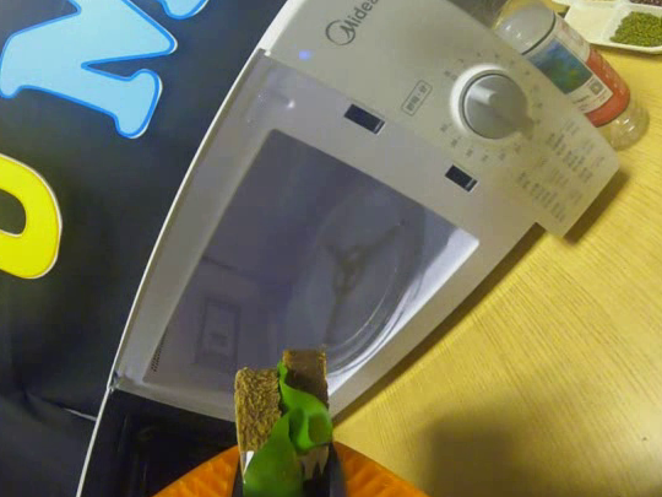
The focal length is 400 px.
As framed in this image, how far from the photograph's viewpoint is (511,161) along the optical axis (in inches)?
8.24

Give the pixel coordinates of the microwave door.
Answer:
(130, 459)

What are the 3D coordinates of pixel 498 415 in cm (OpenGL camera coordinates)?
(12.3, -13.1, -24.6)

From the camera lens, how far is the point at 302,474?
100 mm

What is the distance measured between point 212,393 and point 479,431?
0.228 m

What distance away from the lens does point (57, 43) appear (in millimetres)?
399

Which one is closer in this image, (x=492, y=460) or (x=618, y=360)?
(x=618, y=360)

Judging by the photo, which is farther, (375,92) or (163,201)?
(163,201)

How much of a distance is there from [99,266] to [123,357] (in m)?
0.437

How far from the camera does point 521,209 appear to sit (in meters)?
0.231

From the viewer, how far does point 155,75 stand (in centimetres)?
46.2

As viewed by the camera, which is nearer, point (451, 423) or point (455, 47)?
point (455, 47)

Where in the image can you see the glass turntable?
(369, 263)

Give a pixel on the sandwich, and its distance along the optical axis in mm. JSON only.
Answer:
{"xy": [283, 422], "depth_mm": 109}

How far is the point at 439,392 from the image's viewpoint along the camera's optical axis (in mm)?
308

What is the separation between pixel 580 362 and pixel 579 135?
161mm

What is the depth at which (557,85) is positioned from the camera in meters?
0.206

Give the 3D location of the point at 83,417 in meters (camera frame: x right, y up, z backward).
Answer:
(-0.636, -0.492, -0.808)

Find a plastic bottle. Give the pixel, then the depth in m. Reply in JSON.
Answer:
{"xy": [546, 37], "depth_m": 0.183}

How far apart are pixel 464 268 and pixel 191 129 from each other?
1.385ft

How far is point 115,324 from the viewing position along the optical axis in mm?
693
